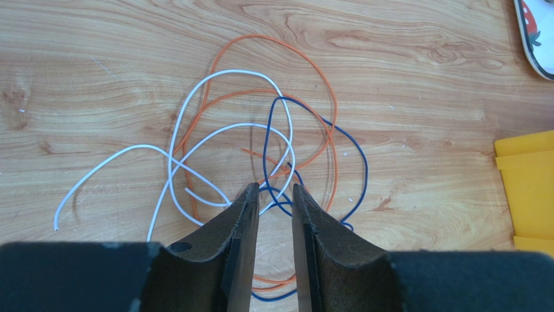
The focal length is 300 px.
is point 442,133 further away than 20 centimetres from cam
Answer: Yes
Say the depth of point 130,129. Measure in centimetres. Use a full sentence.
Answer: From the viewpoint of this photo, point 130,129 is 19.9 centimetres away.
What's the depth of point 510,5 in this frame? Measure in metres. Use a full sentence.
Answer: The range from the camera to point 510,5 is 0.393 metres.
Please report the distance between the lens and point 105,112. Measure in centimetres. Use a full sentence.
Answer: From where the picture was taken, point 105,112 is about 19.5 centimetres away.
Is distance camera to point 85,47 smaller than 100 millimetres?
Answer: No
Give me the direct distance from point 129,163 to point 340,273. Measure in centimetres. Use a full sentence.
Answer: distance from point 129,163 to point 340,273 is roughly 18.8 centimetres
